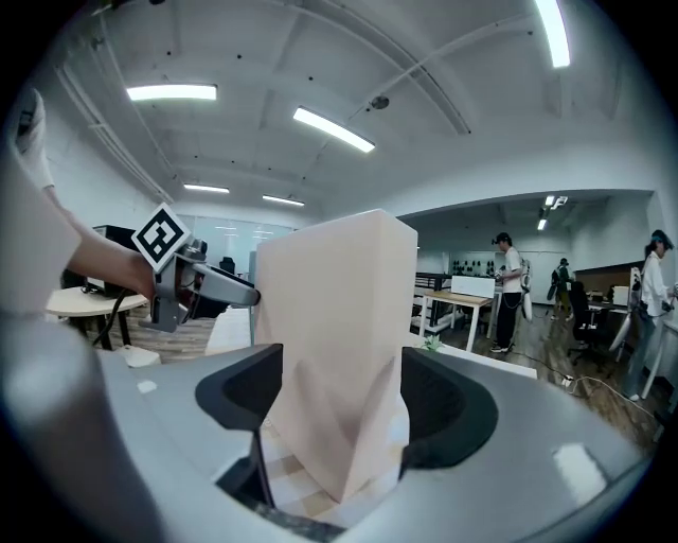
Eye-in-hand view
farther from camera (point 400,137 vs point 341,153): Point 341,153
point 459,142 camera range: 1.8 m
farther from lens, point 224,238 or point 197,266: Point 224,238
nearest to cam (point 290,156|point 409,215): Point 409,215
